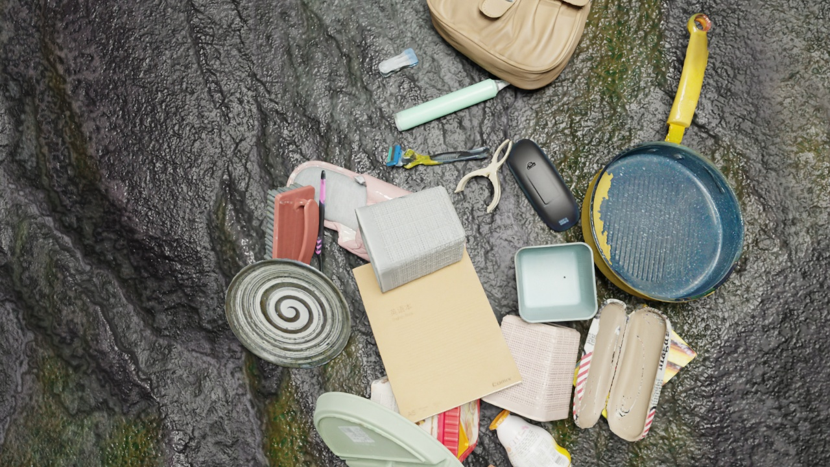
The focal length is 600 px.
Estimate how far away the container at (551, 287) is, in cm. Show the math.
Opposite edges: (516, 282), (595, 282)
Real size ≈ 9.9 cm
Apparent size = 595 − 516 = 79 px
Depth = focal length × real size / apparent size = 600 × 9.9 / 79 = 75.2 cm
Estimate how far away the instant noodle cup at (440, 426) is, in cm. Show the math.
Opposite edges: (374, 380), (474, 448)
Real size ≈ 15.8 cm
Apparent size = √((474 − 374)² + (448 − 380)²) = 121 px
Depth = focal length × real size / apparent size = 600 × 15.8 / 121 = 78.3 cm
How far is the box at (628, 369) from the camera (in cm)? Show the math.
Opposite edges: (649, 307), (619, 437)
Real size ≈ 16.0 cm
Apparent size = √((649 − 619)² + (437 − 307)²) = 133 px
Depth = focal length × real size / apparent size = 600 × 16.0 / 133 = 72.2 cm
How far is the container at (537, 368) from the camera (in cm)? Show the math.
Opposite edges: (548, 324), (528, 418)
Real size ≈ 12.2 cm
Apparent size = √((548 − 528)² + (418 − 324)²) = 96 px
Depth = focal length × real size / apparent size = 600 × 12.2 / 96 = 76.2 cm
